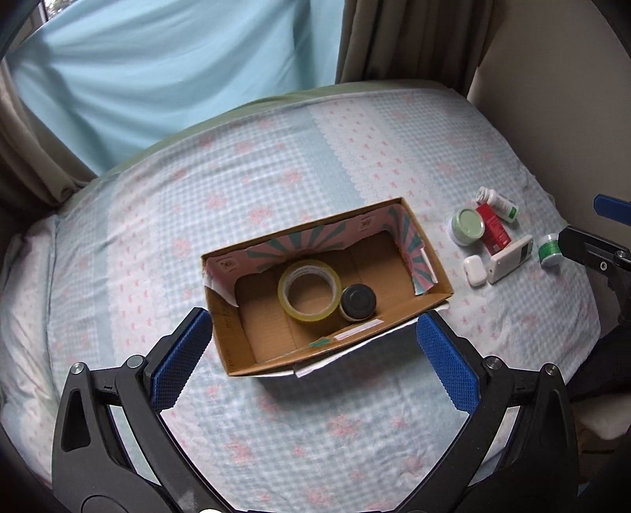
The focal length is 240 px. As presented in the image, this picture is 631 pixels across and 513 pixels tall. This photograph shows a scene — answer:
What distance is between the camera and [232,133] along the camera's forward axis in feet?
1.905

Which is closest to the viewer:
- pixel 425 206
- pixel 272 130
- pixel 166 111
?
pixel 425 206

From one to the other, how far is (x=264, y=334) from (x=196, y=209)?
0.309 meters

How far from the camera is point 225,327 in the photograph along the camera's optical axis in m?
0.317

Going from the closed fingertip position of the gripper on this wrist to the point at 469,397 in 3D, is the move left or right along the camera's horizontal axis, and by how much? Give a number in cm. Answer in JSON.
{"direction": "right", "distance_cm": 5.3}

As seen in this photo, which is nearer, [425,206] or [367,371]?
[367,371]

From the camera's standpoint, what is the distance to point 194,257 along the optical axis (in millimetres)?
439

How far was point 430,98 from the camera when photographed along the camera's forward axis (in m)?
0.642

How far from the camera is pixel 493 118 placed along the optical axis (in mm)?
720

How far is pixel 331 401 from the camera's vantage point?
32.6cm

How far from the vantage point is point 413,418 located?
0.985ft

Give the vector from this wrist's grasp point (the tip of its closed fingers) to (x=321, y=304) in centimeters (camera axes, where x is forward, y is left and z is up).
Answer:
(26.3, -1.1, -6.2)

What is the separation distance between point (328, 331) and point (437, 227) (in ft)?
0.961

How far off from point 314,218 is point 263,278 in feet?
0.491

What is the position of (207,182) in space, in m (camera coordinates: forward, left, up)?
(0.519, 0.253, 0.149)

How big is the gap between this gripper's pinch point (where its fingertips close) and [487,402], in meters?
0.099

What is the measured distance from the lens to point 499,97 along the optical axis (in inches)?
25.00

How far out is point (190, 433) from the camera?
294 mm

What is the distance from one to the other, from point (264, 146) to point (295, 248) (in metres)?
0.313

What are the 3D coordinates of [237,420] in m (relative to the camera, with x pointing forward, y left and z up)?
(0.312, 0.129, -0.290)

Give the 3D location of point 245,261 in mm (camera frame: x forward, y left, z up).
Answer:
(371, 108, -25)

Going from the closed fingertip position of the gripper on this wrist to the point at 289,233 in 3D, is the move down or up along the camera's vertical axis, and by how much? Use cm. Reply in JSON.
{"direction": "up", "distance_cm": 5.1}

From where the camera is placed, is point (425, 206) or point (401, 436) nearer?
point (401, 436)

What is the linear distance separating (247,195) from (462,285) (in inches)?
18.47

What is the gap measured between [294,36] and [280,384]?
3.416 feet

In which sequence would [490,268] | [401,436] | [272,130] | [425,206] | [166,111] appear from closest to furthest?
[401,436] < [490,268] < [425,206] < [272,130] < [166,111]
